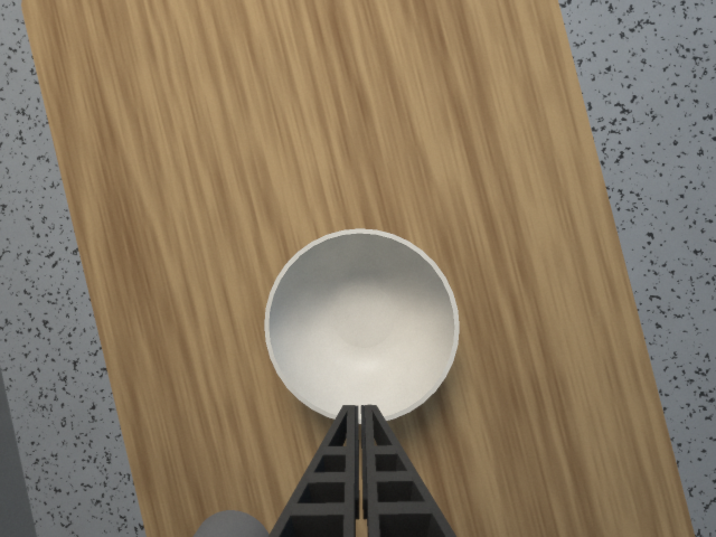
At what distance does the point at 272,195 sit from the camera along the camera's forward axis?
0.257 meters

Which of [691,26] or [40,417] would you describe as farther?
[40,417]

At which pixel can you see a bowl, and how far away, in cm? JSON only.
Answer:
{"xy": [361, 323], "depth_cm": 24.9}

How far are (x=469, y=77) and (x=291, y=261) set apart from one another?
197 mm

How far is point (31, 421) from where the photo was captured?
0.274m

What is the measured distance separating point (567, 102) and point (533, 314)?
0.163 m

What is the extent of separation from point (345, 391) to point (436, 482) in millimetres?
109

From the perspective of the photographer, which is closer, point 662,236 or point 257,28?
point 662,236

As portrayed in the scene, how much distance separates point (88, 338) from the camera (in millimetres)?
270

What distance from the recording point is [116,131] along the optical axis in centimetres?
26.6

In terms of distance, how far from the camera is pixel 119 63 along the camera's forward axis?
10.47 inches

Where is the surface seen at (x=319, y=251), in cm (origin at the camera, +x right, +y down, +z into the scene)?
(-2.7, -1.2, 22.0)

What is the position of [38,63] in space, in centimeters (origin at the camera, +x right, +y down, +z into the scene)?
(-27.3, -17.5, 27.1)

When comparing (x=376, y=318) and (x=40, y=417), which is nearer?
(x=376, y=318)

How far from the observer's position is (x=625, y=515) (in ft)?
0.785

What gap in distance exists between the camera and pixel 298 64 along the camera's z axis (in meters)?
0.255

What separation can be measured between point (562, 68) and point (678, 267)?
173 millimetres

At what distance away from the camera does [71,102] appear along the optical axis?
0.269m
